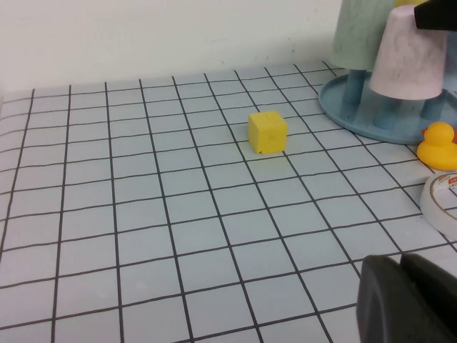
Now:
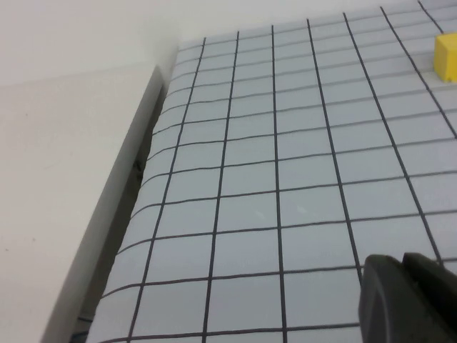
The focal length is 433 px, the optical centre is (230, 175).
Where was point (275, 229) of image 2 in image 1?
[117, 308]
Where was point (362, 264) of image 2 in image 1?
[195, 335]
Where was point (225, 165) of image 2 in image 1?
[62, 240]
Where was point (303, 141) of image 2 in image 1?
[141, 211]
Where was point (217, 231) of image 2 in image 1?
[56, 317]
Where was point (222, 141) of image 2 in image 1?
[58, 213]
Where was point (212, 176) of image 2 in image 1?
[48, 255]
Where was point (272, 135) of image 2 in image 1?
[111, 205]
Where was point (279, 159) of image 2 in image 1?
[119, 232]
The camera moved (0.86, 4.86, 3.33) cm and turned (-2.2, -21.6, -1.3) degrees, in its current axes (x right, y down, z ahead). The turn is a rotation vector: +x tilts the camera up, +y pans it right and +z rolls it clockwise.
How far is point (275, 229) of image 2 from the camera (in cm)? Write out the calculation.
In image 1: (117, 308)
Lens distortion: small
With the camera's turn undone = (117, 308) rotated by (2.2, 21.6, 1.3) degrees = (281, 286)
Shift in y = 286 - 229 = 57 px
Pixels from centre = 286 - 175 = 111 px
Depth = (focal length × move down - pixels from centre × move ahead) / shift = (433 × 4.86 - 111 × 3.33) / 57 = (2104.38 - 369.63) / 57 = 1734.75 / 57 = 30.4 cm
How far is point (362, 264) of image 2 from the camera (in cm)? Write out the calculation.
In image 1: (195, 335)
Lens distortion: small
With the camera's turn undone = (195, 335) rotated by (2.2, 21.6, 1.3) degrees = (358, 323)
Shift in y = 323 - 264 = 59 px
Pixels from centre = 323 - 175 = 148 px
Depth = (focal length × move down - pixels from centre × move ahead) / shift = (433 × 4.86 - 148 × 3.33) / 59 = (2104.38 - 492.84) / 59 = 1611.54 / 59 = 27.3 cm
